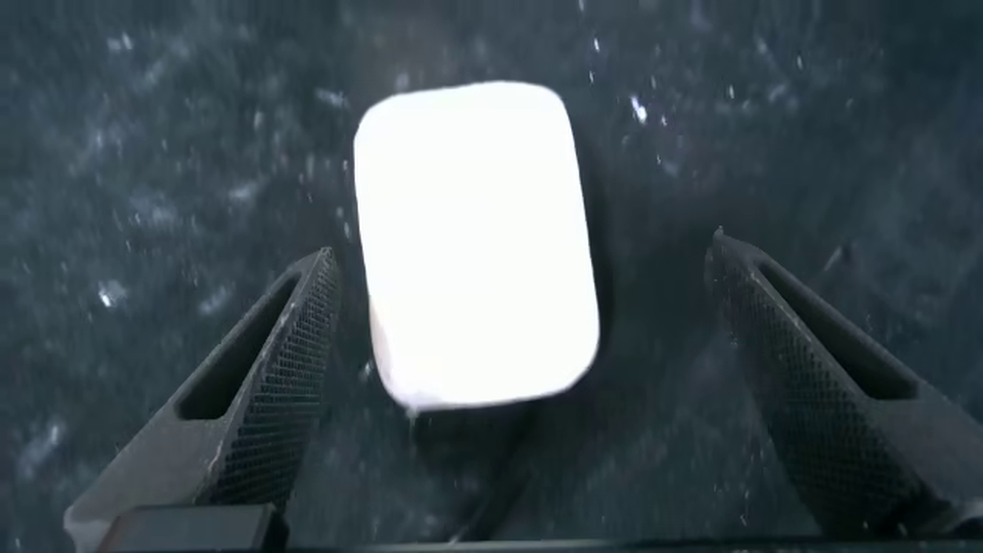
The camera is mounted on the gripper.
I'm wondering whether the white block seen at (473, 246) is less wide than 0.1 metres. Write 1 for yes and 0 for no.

1

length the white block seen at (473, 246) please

about 0.089 metres

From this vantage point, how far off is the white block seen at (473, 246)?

about 0.133 metres

